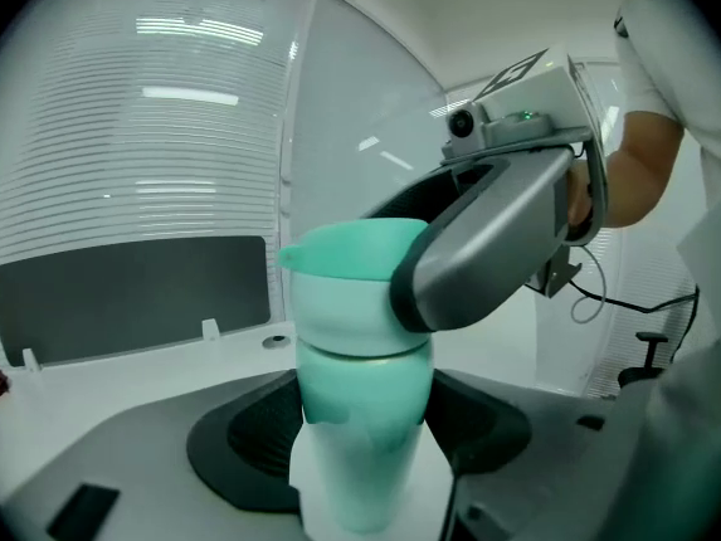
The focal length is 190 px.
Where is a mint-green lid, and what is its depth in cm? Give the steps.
Position in the image: (368, 248)
Endpoints: (352, 222), (352, 278)
Span in pixels = 278 − 222 = 56 px
True span ≈ 1.6 cm
Distance = focal length × true span / span in pixels = 190 × 1.6 / 56 = 5.4 cm
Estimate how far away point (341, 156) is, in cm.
62.5
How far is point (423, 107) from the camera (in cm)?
67.8
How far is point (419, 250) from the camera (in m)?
0.05
